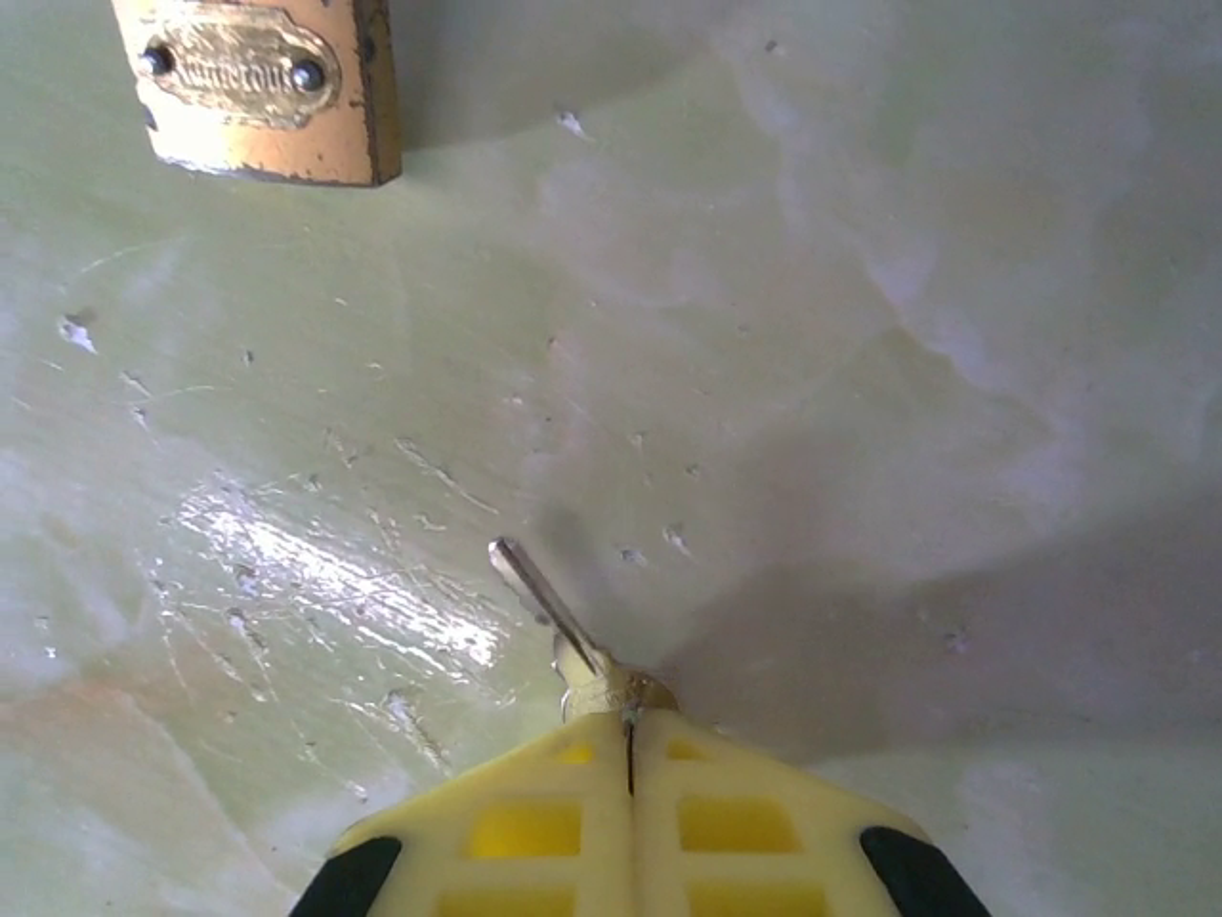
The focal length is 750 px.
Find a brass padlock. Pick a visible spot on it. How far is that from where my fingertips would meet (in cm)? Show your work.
Where the fingertips would meet: pixel (630, 751), depth ≈ 9.3 cm
Brass padlock: pixel (273, 90), depth ≈ 8.1 cm
Ahead = object depth − fingertip depth = 8.1 − 9.3 = -1.2 cm
Right of the fingertips ≈ -3.9 cm
Down from the fingertips ≈ -7.7 cm
Straight-line distance = √(ahead² + right² + down²) = √((-1.2)² + (-3.9)² + (-7.7)²) = 8.7 cm
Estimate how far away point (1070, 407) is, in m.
0.09
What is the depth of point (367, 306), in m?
0.10
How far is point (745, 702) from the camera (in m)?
0.10
